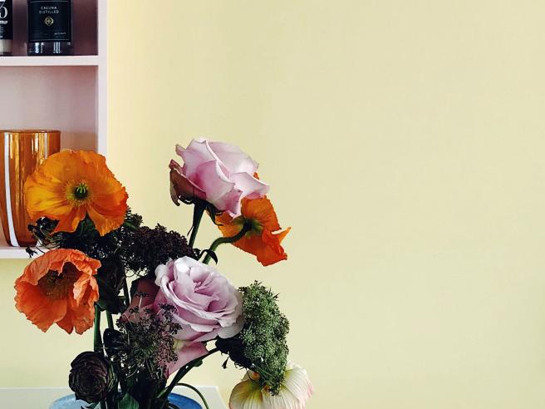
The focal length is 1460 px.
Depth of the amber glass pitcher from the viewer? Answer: Approx. 2.44 m
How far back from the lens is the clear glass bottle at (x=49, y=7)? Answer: Approx. 2.45 m
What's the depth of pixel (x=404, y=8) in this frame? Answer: Approx. 2.57 m
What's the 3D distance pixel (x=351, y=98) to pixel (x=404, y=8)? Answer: Approx. 0.18 m
